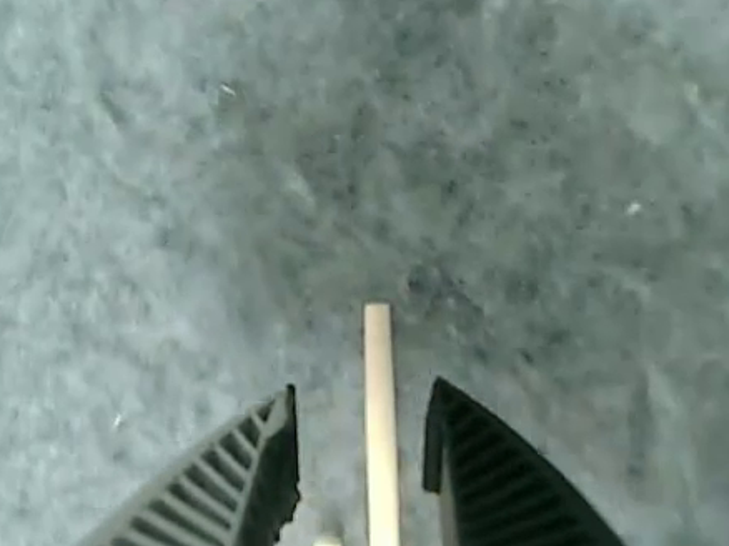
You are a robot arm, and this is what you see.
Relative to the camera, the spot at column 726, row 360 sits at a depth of 5.0 inches.
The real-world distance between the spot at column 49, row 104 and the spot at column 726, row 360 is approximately 5.4 inches.
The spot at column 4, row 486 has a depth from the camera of 6.6 inches.
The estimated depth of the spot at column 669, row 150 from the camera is 5.0 inches.
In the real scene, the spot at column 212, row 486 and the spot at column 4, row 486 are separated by 3.6 inches, point to point.
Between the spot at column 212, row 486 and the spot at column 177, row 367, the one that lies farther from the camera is the spot at column 177, row 367.
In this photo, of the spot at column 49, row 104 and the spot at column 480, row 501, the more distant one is the spot at column 49, row 104.
